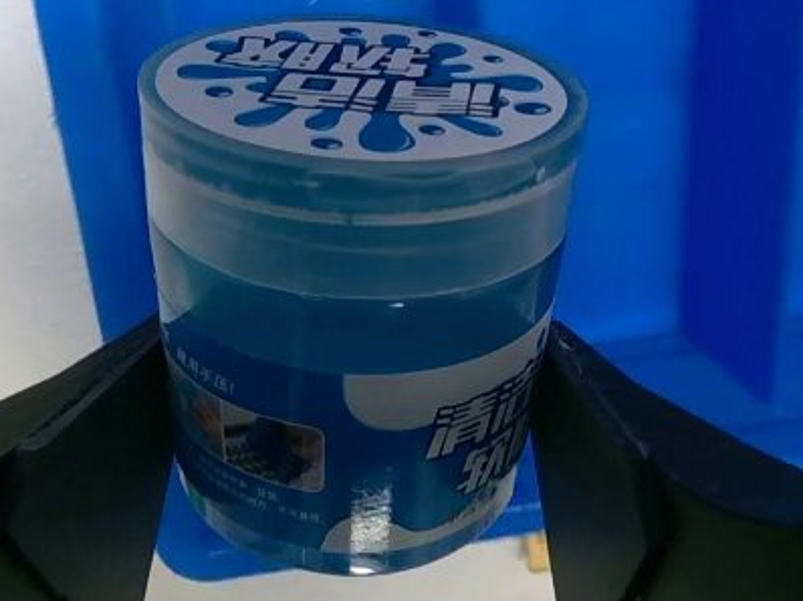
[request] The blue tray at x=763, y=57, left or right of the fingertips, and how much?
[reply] Right 11.1 centimetres
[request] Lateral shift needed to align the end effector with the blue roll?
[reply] Right 0.3 centimetres
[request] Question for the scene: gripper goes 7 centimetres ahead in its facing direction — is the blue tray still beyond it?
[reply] Yes
